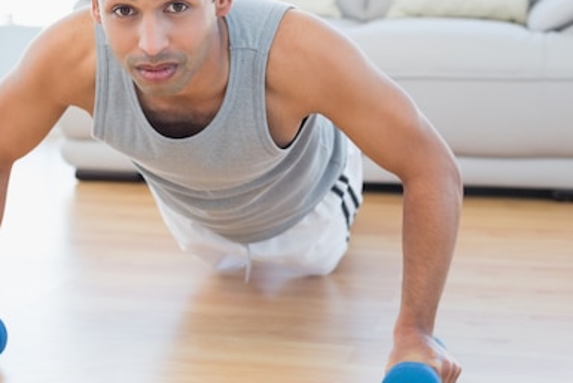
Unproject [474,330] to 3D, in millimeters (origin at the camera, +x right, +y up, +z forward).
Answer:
(364, -268, 2370)

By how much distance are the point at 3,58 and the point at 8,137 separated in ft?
10.4

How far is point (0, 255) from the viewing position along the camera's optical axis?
2.90m

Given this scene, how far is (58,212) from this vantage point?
341cm

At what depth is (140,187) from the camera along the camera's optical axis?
12.5 ft

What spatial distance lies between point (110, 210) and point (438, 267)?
1651mm

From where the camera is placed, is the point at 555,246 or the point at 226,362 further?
the point at 555,246

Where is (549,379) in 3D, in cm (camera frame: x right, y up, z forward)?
(45, -32, 208)

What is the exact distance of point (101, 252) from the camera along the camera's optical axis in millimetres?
2951

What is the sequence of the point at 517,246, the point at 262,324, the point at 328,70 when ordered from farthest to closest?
the point at 517,246 → the point at 262,324 → the point at 328,70

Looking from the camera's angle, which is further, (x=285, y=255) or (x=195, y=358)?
(x=285, y=255)

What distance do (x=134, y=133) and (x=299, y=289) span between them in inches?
30.7

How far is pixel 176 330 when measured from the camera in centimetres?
233

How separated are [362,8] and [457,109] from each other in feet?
2.83

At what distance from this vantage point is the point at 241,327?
7.80ft

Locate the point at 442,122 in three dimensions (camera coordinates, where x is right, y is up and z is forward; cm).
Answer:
(47, 21, 362)

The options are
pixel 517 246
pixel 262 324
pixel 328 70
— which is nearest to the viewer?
pixel 328 70

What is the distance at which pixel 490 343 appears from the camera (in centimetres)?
228

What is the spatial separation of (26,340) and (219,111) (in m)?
0.62

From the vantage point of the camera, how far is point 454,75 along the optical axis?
3.60 m

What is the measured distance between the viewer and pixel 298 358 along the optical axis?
2188 mm

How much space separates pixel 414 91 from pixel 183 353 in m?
1.65

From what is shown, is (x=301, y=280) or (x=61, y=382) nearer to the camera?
(x=61, y=382)
